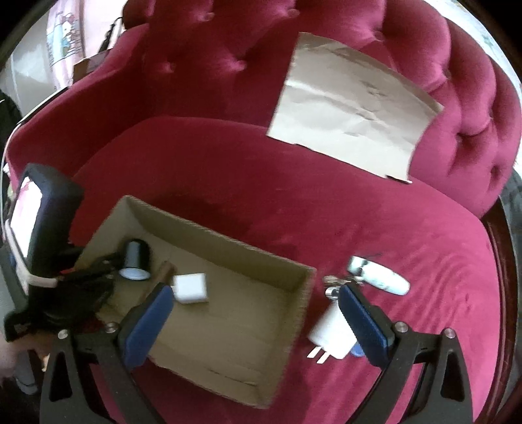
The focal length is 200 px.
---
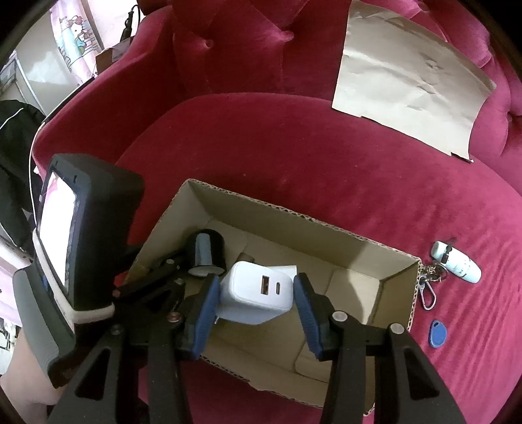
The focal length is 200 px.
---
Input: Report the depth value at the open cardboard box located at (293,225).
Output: 0.155 meters.
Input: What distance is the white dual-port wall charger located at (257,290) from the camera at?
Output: 0.106 meters.
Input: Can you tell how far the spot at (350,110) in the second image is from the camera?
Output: 0.280 meters.
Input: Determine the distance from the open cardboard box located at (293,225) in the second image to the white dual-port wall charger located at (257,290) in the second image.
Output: 0.067 meters.
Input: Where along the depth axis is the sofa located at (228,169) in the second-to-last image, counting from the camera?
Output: 0.306 meters.
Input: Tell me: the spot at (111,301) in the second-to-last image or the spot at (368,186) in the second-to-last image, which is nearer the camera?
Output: The spot at (111,301) in the second-to-last image.
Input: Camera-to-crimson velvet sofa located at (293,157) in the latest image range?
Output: 0.254 meters.
